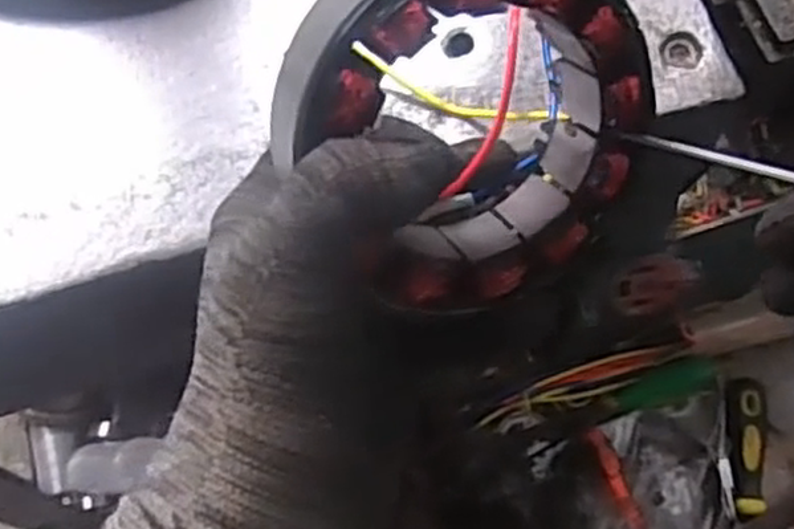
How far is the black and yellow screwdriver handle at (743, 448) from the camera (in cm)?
78.1
